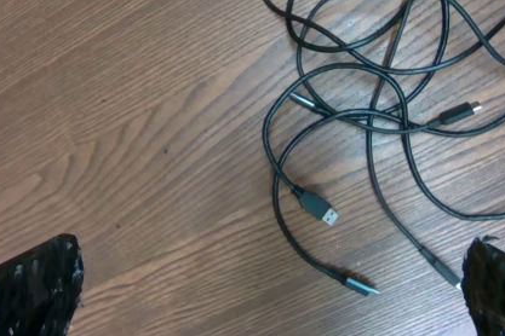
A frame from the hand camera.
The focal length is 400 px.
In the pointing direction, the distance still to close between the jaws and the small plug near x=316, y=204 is 19 cm.
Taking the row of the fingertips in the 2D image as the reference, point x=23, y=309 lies below it.
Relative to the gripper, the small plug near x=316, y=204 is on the right.
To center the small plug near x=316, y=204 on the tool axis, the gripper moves 3 cm to the right and 14 cm down.
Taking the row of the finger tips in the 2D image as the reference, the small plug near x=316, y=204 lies above it.
